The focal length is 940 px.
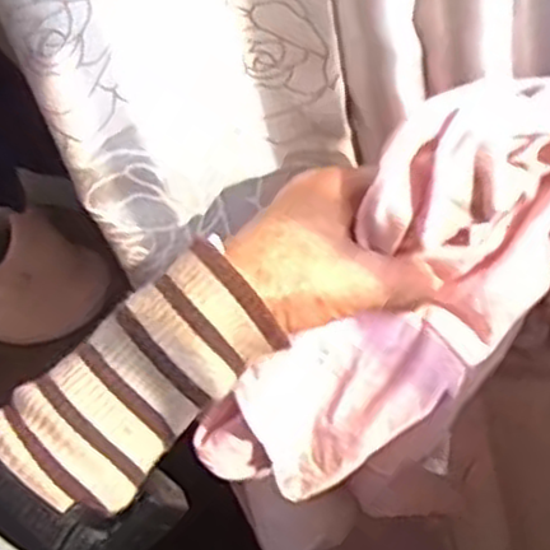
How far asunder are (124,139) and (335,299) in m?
0.148

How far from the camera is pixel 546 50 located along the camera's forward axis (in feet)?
1.564

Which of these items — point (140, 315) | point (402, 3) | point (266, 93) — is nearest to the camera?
point (140, 315)

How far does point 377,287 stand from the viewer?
37.9cm

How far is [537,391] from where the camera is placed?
67.1cm

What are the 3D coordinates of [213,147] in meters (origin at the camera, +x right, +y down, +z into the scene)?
(-0.033, -0.068, 0.502)

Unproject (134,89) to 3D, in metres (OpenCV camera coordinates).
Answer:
(-0.067, -0.088, 0.446)

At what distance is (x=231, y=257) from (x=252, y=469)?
153mm

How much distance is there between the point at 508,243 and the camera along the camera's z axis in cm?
39.1

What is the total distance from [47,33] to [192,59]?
89 mm

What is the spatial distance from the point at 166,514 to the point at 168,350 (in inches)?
3.93

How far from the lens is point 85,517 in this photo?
36.8 cm

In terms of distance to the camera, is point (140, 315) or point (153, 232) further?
point (153, 232)

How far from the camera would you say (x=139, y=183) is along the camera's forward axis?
475 mm

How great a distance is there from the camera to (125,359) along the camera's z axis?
14.41 inches

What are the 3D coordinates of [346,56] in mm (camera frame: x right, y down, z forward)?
(35, -108, 470)

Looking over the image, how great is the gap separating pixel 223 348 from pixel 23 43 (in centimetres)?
15.3

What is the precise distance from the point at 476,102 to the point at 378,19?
10.1 cm

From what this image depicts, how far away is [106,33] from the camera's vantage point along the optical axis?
0.415 m

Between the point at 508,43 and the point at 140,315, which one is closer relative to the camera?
the point at 140,315

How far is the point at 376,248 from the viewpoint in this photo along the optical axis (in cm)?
38.9

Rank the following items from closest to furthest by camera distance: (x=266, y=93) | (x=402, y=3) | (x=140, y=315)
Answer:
(x=140, y=315), (x=402, y=3), (x=266, y=93)
